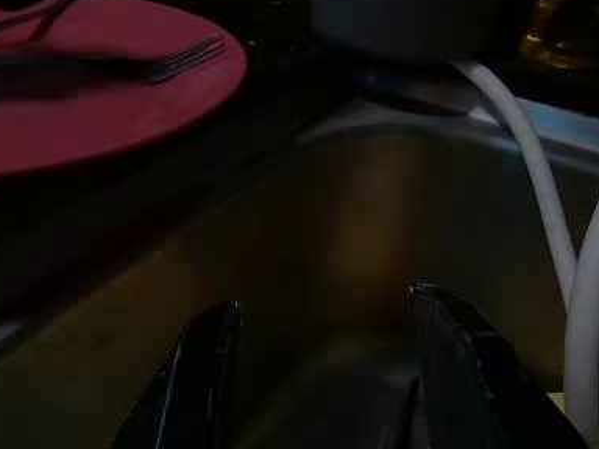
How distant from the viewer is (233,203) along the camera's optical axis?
27.4 centimetres

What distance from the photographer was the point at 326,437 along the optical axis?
0.36 m

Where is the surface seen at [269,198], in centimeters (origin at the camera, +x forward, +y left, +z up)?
(29.6, 1.4, 1.2)

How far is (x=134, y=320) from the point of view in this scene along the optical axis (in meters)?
0.24

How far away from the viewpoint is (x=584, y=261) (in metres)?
0.20

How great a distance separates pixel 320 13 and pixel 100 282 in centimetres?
20.8

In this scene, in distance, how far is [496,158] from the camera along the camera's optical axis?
33.5 cm

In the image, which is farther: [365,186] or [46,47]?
[365,186]

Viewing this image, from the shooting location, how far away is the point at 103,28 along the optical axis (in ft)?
1.00

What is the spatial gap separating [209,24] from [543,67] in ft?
0.58

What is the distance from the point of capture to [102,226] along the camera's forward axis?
0.719 feet

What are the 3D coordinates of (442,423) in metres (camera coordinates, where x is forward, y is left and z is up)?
(0.095, -0.021, -0.030)

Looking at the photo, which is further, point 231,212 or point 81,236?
point 231,212

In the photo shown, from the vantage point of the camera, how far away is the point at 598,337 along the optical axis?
0.20m

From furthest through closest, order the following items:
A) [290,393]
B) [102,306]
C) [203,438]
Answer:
[290,393]
[102,306]
[203,438]

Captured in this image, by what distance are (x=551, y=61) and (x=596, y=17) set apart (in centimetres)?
3.0

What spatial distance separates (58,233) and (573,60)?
11.01 inches

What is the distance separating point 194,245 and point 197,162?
3.4cm

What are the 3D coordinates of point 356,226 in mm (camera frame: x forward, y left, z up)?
(344, -31, -1)

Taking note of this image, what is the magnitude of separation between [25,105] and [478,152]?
0.23m

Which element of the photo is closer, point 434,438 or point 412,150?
point 434,438

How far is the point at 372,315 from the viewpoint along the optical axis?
37.9 cm

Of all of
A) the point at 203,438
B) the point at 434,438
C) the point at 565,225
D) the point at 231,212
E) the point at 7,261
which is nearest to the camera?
the point at 203,438
